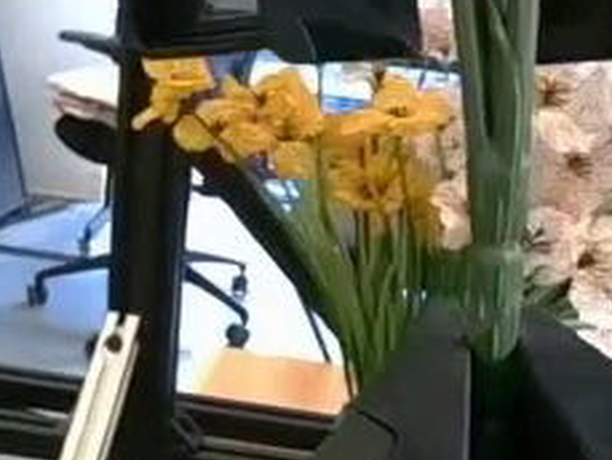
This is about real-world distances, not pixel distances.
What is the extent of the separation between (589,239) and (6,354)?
7.686ft

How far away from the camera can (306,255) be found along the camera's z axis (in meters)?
0.347

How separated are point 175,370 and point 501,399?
0.487m

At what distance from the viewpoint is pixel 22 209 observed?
11.050 ft

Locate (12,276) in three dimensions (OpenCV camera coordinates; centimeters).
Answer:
(-91.4, 14.4, 290.6)

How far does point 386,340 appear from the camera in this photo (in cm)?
34.4

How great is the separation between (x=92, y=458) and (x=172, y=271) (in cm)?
11.3

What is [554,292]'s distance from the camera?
279 millimetres

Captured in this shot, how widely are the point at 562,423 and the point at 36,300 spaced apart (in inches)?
110.43

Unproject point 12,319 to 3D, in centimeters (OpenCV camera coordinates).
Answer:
(-82.3, 25.2, 262.1)

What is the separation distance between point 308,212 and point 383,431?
26.3 cm

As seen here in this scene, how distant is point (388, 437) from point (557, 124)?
0.209 metres

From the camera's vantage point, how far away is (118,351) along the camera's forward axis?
534 millimetres

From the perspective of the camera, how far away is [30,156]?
3291mm

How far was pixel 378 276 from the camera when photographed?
335 millimetres

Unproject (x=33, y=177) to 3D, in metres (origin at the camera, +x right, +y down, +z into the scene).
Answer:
(-0.976, -0.195, 3.322)

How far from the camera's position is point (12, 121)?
128.34 inches

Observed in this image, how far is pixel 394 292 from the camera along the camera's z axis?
33.5 centimetres
